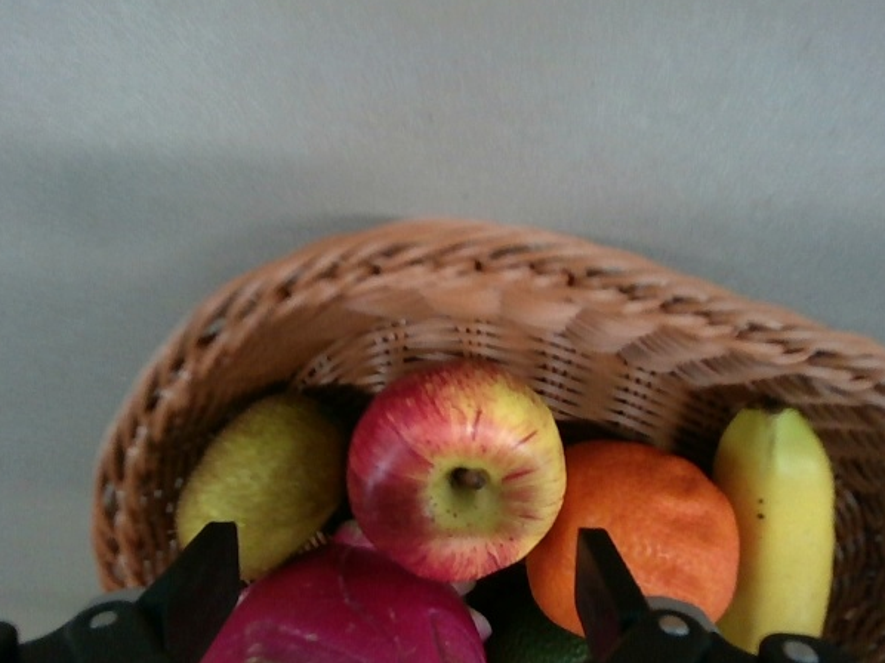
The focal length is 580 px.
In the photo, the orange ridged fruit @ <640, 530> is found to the right of the gripper.
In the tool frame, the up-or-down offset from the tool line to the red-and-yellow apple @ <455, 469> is 2.4 cm up.
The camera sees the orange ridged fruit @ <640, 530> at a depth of 18.6 cm.
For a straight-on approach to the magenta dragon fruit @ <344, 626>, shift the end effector 2.0 cm to the left and 2.4 cm down.
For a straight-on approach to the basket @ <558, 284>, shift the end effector 4.2 cm to the right and 7.9 cm up.
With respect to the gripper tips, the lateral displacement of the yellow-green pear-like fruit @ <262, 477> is 4.7 cm to the left.
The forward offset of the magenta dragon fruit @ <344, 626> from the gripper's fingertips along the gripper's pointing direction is 0.6 cm.
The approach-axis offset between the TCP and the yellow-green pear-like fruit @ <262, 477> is 1.7 cm.
